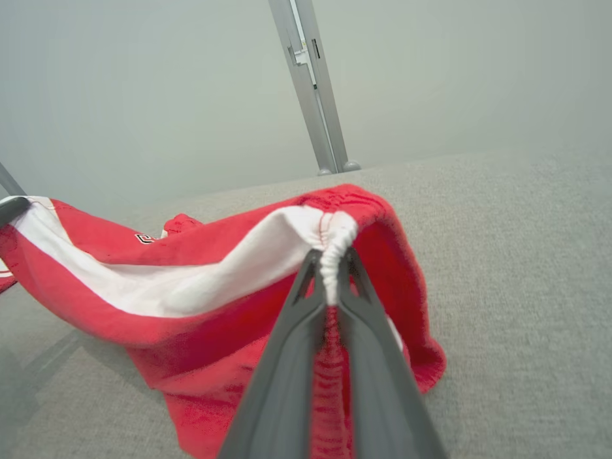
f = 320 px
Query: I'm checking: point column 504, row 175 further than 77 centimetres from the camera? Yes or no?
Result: no
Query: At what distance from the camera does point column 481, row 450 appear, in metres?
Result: 0.14 metres
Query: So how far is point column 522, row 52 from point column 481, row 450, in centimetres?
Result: 65 centimetres
